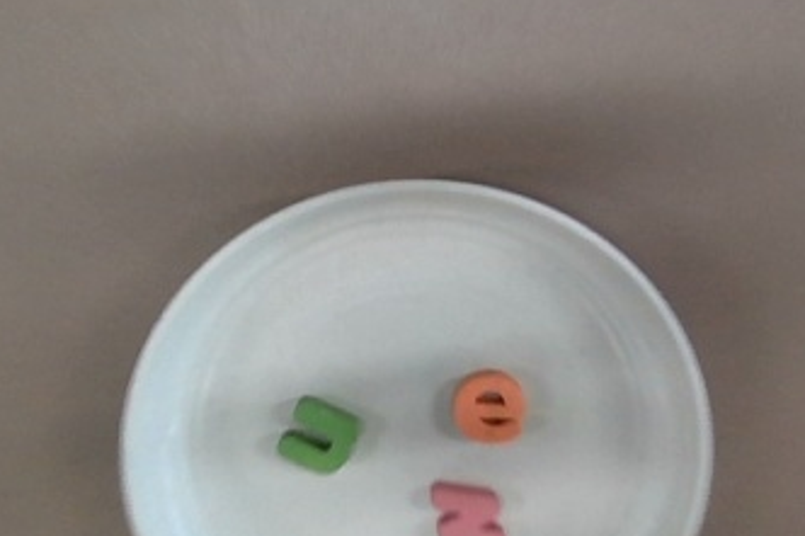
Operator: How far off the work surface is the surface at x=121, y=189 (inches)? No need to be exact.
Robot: 0 inches
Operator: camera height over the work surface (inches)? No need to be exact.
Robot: 12 inches
